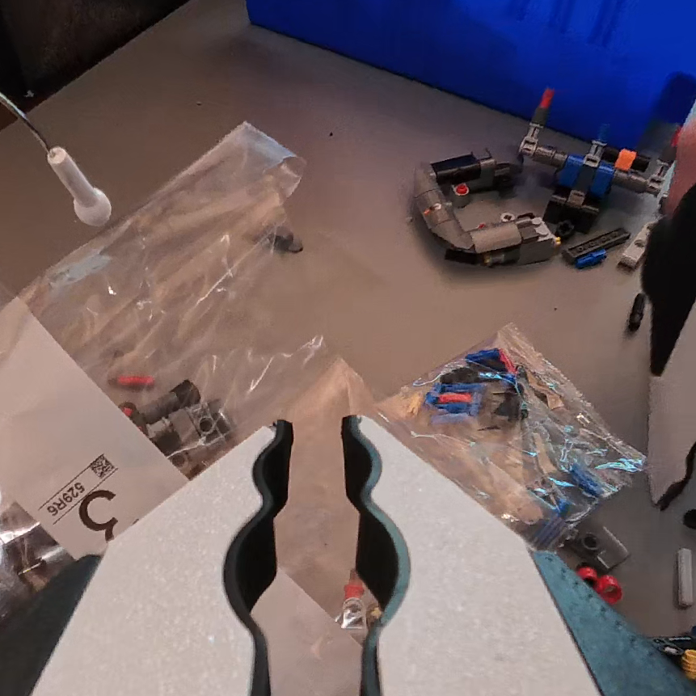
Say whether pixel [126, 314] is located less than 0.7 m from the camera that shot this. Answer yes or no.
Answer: yes
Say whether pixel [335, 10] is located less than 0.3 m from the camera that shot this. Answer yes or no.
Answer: no
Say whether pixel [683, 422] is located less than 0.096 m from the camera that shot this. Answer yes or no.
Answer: no
